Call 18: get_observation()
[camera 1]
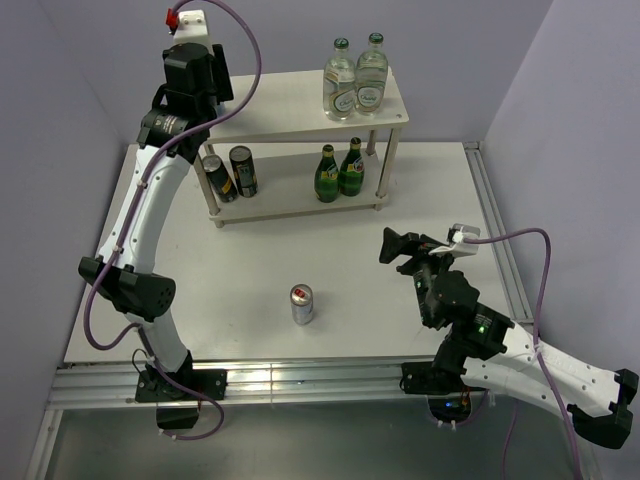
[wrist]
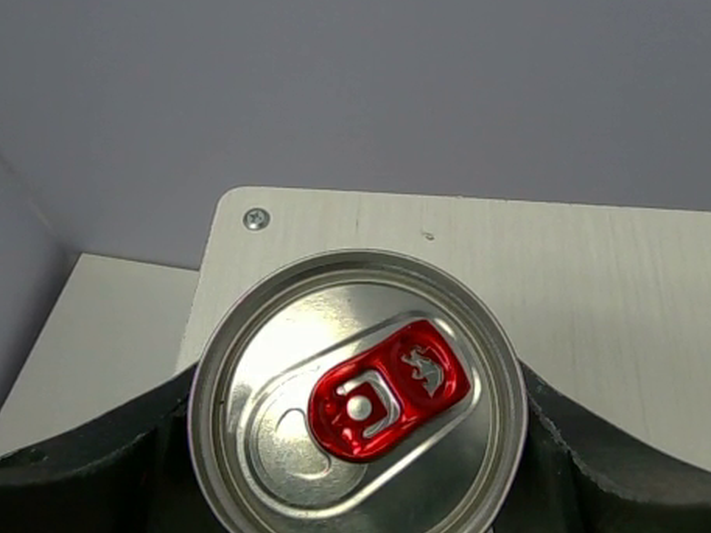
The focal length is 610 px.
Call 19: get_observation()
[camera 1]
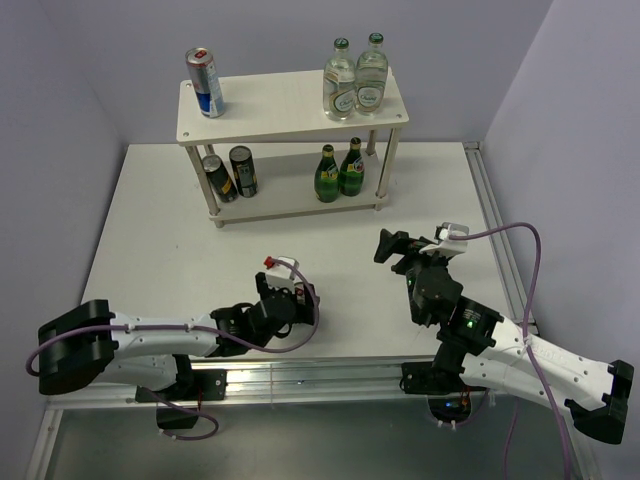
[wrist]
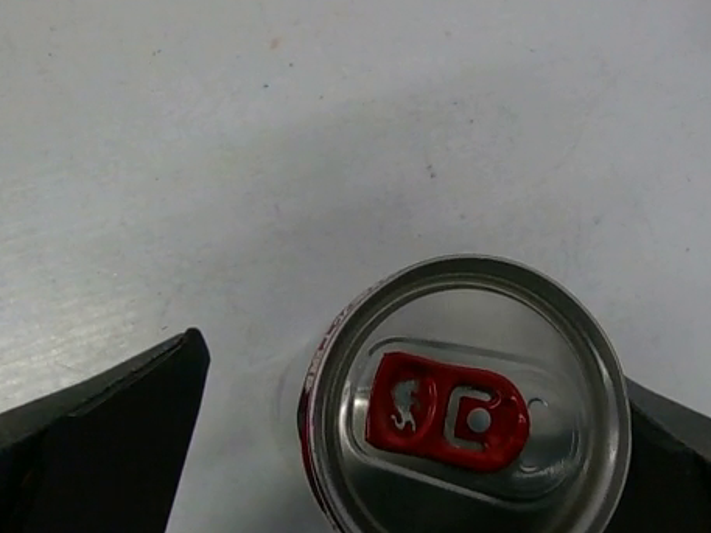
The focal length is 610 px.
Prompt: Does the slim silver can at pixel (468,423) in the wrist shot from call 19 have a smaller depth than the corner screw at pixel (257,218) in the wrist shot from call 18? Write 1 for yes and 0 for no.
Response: 1

